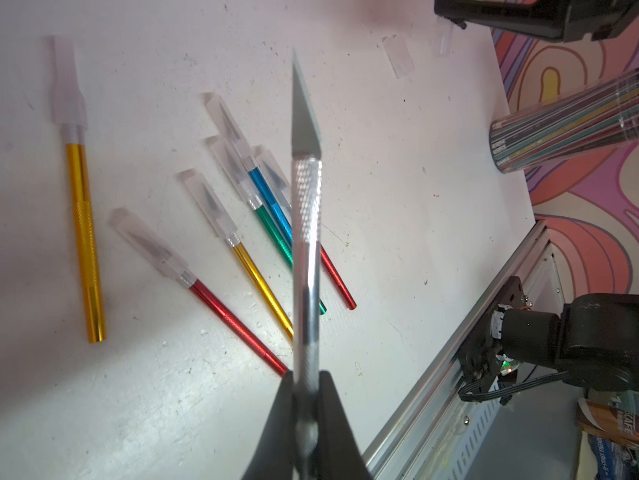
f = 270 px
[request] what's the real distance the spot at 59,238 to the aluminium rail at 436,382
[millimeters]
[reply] 343 mm or so.
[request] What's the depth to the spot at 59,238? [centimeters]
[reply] Around 12.4 cm.
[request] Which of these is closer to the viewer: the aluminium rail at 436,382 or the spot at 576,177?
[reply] Should be the aluminium rail at 436,382.
